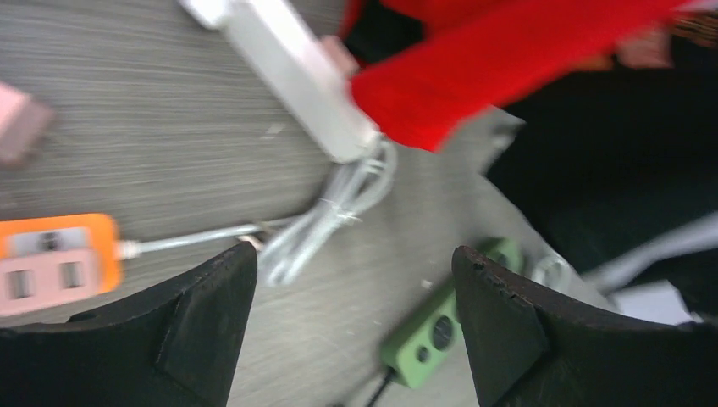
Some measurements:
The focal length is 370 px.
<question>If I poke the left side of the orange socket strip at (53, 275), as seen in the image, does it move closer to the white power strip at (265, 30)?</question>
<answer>yes</answer>
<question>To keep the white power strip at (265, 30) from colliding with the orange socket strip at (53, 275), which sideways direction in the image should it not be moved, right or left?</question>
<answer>left</answer>
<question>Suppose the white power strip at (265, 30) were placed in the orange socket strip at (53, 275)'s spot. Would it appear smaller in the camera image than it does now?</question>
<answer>no</answer>
